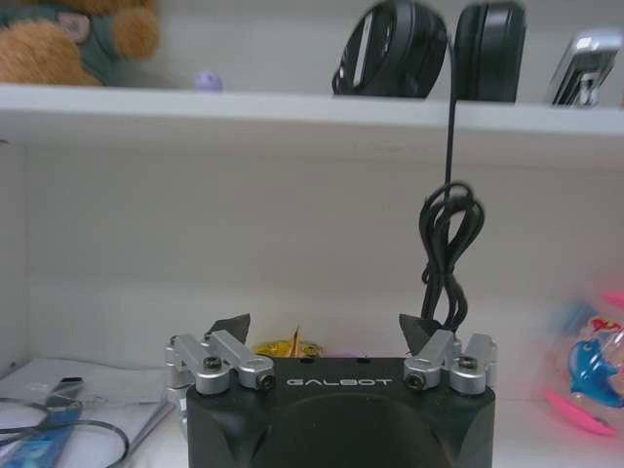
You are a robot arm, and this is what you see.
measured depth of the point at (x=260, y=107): 28 centimeters.
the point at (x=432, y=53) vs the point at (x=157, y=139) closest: The point at (x=432, y=53).
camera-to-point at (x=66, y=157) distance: 52 centimeters.
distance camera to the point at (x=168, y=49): 51 centimeters.
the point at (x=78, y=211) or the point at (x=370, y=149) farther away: The point at (x=78, y=211).
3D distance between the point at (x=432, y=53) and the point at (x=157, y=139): 29 centimeters.
